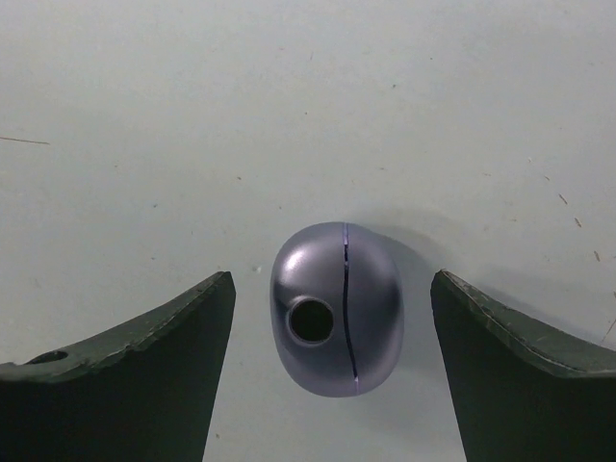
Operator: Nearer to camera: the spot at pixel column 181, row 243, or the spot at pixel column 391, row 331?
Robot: spot at pixel column 391, row 331
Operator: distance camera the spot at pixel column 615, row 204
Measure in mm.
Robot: 152
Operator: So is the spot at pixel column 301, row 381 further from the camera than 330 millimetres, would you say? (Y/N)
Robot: N.
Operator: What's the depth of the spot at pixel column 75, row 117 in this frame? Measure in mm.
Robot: 170
